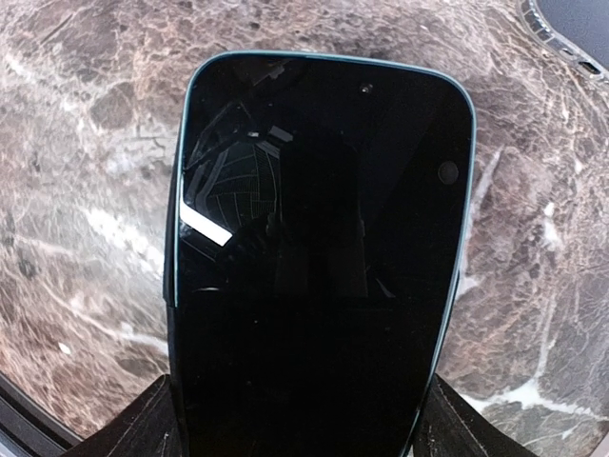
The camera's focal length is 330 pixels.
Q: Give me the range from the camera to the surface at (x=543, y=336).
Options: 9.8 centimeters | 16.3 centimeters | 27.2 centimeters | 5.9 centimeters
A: 9.8 centimeters
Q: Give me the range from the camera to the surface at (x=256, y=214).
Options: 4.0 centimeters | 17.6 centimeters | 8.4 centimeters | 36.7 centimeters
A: 8.4 centimeters
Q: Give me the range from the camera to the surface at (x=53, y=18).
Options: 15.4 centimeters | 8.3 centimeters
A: 8.3 centimeters
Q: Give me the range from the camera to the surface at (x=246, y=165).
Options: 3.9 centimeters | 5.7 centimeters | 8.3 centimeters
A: 8.3 centimeters
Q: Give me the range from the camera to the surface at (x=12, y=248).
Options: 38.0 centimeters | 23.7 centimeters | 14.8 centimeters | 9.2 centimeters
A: 9.2 centimeters
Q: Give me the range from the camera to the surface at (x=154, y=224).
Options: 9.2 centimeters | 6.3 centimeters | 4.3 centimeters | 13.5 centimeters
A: 9.2 centimeters
